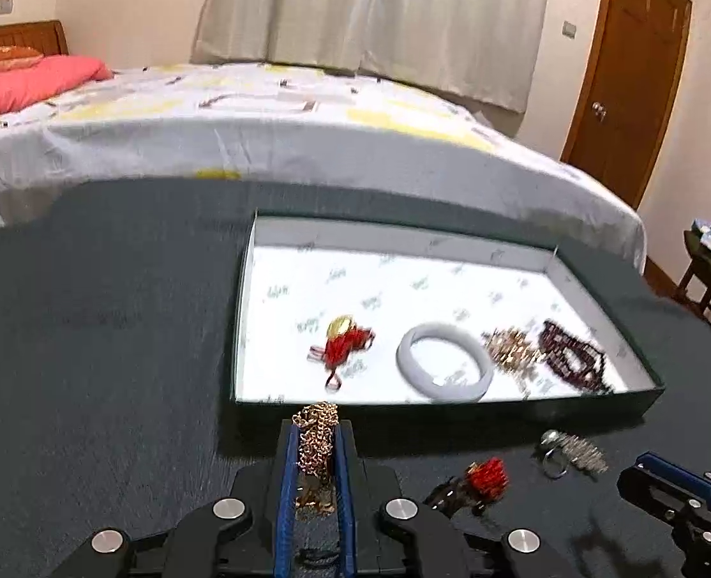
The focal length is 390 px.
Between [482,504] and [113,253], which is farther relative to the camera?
[113,253]

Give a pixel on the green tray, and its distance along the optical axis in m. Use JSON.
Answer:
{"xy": [445, 405], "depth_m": 0.188}

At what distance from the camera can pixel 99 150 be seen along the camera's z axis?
511 mm

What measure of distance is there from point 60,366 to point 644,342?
544 millimetres

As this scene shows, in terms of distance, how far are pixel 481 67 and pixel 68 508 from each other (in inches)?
83.27

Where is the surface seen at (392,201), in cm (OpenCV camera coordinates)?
(5.3, -12.4, 54.6)

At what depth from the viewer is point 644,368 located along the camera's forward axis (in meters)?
0.27

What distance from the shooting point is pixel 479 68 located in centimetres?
167.6

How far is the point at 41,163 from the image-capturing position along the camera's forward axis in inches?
19.35

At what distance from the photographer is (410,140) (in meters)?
0.57

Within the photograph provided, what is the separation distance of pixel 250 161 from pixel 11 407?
0.47 meters

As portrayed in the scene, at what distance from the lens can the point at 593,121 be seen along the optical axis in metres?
1.89

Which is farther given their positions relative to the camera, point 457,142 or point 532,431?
point 457,142

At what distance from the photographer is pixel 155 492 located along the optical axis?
0.15 metres

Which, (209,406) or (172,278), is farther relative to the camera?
(172,278)

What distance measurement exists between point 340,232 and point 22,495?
31.6cm

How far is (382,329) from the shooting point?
28.3cm

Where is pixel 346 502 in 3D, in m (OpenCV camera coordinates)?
(-0.001, 0.044, 0.073)

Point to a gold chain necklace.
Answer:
[315, 443]
